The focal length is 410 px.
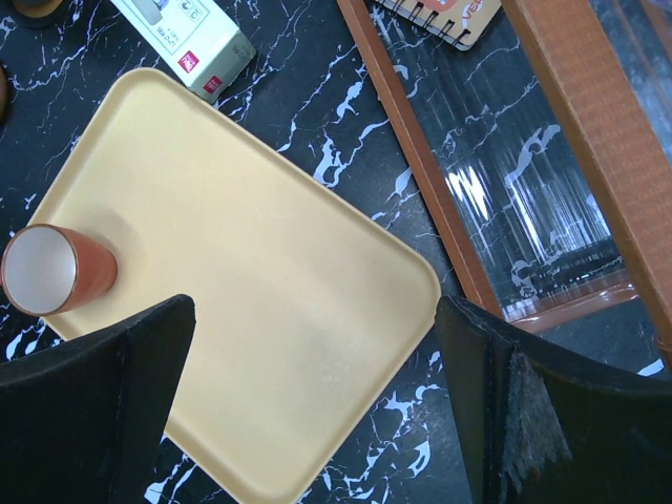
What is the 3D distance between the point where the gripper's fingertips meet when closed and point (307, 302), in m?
0.152

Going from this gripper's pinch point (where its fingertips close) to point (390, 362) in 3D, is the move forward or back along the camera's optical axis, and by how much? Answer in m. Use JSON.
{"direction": "forward", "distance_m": 0.137}

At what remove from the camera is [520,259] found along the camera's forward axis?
273mm

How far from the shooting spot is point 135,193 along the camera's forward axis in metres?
0.330

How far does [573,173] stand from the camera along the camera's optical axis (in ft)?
0.879

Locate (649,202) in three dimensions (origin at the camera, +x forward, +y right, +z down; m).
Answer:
(0.119, 0.091, -0.016)

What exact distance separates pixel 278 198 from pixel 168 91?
128 millimetres

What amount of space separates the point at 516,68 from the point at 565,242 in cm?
12.1

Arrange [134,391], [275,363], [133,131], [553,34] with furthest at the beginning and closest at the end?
[133,131]
[275,363]
[553,34]
[134,391]

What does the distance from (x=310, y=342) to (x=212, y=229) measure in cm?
11.4

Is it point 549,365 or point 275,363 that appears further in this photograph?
point 275,363

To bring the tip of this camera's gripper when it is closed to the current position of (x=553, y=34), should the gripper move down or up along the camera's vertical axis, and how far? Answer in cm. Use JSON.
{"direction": "up", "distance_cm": 8.5}

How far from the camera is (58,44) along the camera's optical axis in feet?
1.159

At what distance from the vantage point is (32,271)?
0.285 m

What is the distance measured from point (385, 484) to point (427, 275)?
150 millimetres

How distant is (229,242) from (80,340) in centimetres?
22.0

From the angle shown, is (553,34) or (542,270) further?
(542,270)

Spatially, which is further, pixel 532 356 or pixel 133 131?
pixel 133 131

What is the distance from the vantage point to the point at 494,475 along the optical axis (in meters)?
0.099

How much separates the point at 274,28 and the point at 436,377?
283 mm

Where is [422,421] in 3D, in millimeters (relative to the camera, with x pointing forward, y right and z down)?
(284, 59, 115)

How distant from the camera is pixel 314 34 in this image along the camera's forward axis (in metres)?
0.307

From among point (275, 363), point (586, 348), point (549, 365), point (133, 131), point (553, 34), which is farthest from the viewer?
point (133, 131)

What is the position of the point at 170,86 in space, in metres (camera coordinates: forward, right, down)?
(0.323, -0.131, -0.133)

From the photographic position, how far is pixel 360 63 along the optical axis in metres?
0.299

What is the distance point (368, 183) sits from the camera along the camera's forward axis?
29.6 centimetres

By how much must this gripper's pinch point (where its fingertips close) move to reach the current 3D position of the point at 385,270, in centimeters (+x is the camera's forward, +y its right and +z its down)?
(13.9, 4.2, -0.7)
